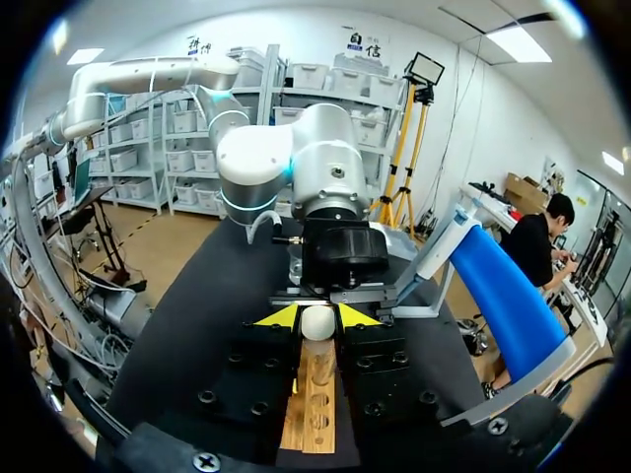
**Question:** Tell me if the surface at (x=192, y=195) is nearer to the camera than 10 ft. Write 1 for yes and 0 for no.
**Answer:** 1

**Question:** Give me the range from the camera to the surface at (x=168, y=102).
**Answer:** 5 ft

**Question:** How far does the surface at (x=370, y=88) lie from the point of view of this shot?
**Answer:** 5 ft

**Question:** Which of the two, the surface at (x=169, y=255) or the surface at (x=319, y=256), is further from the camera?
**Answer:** The surface at (x=169, y=255)

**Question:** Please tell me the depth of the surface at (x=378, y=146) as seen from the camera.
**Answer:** 5 ft

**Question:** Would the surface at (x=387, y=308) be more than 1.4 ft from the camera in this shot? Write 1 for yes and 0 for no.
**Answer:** 0

